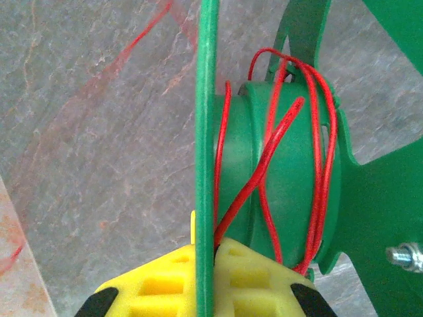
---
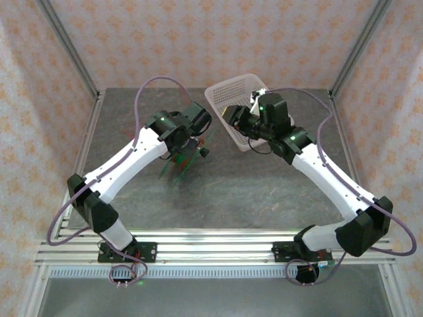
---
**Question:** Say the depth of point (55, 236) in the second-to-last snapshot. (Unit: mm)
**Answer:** Roughly 430 mm.

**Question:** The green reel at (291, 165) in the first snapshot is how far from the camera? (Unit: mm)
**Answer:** Around 117 mm.

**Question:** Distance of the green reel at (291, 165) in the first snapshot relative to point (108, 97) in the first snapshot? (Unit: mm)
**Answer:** ~333 mm

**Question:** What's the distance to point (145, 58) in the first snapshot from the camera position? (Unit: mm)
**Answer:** The depth is 354 mm.

